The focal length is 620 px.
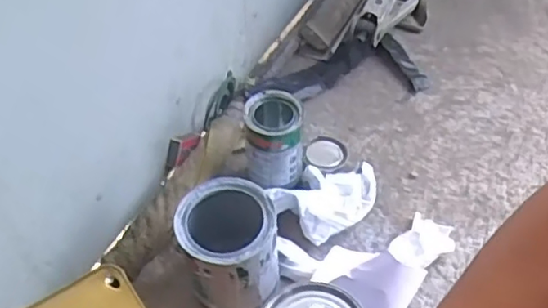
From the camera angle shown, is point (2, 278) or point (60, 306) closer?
point (60, 306)

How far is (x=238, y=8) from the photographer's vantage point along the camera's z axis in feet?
2.777

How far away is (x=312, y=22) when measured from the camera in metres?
0.986

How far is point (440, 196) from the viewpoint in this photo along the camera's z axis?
825mm

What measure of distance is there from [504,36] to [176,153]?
0.589 m

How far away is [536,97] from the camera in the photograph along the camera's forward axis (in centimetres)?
94.0

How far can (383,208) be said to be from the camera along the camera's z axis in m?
0.810

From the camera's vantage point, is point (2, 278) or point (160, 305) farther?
point (160, 305)

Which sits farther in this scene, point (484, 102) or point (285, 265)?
point (484, 102)

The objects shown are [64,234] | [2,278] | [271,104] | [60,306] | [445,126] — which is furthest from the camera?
[445,126]

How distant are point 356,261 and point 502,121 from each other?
0.336 meters

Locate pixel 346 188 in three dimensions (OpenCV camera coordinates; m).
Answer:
(0.093, 0.044, 0.793)

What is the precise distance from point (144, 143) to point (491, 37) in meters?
0.615

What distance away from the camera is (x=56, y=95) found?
699mm

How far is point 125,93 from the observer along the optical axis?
29.01 inches

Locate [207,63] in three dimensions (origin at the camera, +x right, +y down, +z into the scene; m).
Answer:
(-0.089, -0.121, 0.825)

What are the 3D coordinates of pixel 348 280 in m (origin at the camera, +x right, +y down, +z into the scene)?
(0.078, 0.134, 0.653)

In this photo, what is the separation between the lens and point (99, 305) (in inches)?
18.14

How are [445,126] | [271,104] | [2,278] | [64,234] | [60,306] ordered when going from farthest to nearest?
1. [445,126]
2. [271,104]
3. [64,234]
4. [2,278]
5. [60,306]

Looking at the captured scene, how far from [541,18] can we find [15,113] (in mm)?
863

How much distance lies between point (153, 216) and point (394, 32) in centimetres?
51.3

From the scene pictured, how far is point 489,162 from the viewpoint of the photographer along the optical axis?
85.7cm

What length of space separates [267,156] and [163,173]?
0.502ft
